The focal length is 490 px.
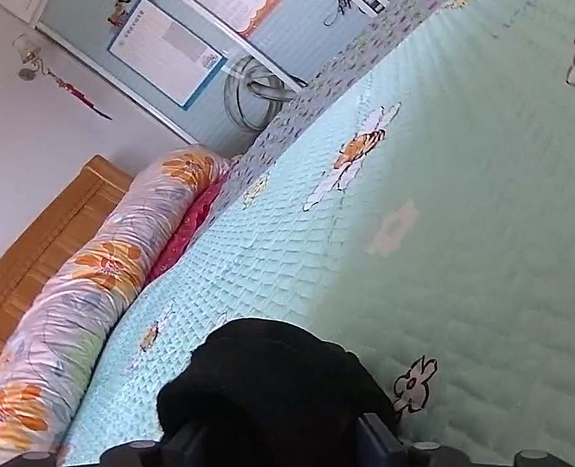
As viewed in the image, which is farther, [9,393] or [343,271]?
[9,393]

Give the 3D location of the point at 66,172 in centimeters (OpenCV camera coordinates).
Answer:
(-103.9, -31.8, 214.6)

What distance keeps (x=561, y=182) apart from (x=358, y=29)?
2348mm

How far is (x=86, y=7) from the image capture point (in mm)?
2478

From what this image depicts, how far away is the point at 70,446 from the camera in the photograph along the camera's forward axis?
2.934 feet

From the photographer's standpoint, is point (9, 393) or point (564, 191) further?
point (9, 393)

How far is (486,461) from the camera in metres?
0.154

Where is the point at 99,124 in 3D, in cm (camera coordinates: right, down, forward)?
(-100.1, -61.0, 246.7)

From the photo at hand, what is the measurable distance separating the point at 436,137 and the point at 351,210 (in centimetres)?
10.8

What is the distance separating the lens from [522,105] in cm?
31.6

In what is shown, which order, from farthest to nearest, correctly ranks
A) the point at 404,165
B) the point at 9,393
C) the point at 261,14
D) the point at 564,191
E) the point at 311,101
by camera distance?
the point at 261,14 → the point at 311,101 → the point at 9,393 → the point at 404,165 → the point at 564,191

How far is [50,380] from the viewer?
3.195 feet

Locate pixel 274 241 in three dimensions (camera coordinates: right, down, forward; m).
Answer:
(-0.017, 0.010, 0.632)

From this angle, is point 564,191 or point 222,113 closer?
point 564,191

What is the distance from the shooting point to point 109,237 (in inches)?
53.34

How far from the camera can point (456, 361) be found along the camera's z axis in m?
0.208

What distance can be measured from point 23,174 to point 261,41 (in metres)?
1.370

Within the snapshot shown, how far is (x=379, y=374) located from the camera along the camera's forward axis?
253mm

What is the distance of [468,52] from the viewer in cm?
49.6

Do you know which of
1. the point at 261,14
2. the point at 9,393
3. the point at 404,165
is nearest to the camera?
the point at 404,165

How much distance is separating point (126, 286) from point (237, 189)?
404mm

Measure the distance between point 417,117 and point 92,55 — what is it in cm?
269.8

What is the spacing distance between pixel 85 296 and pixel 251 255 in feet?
2.283
